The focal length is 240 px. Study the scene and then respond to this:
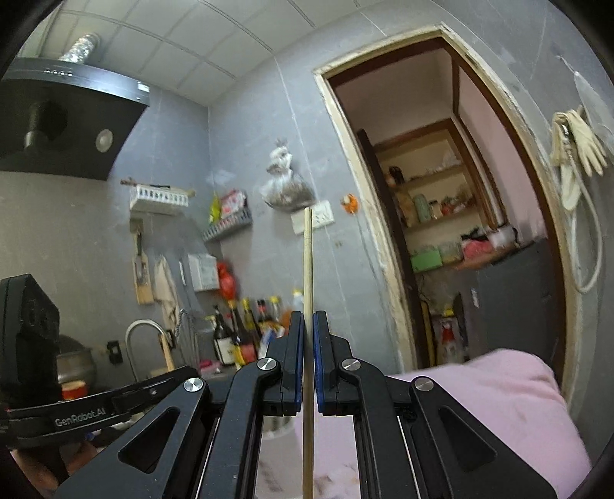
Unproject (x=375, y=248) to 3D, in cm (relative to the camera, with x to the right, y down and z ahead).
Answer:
(24.4, -2.9, 78.6)

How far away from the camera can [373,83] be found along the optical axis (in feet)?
4.69

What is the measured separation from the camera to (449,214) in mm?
1707

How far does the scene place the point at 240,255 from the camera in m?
1.10

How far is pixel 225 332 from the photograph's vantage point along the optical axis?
0.89 m

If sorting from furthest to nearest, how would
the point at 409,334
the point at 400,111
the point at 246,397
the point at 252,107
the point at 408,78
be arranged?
the point at 400,111, the point at 408,78, the point at 252,107, the point at 409,334, the point at 246,397

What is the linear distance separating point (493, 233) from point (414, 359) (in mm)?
980

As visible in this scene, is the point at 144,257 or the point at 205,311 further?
the point at 205,311

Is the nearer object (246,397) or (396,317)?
(246,397)

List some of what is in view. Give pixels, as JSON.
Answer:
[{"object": "pale wooden chopstick", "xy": [307, 268]}]

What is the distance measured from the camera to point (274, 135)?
1.00 meters

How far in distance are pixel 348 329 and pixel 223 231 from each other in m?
0.69

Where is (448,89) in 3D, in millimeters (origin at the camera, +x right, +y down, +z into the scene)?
(1144, -1333, 1263)

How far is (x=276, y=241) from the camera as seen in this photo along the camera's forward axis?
985mm

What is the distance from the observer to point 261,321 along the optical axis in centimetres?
94.9

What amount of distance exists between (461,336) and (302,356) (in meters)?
1.79

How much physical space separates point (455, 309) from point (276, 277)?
1.33 meters

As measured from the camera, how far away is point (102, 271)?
618mm
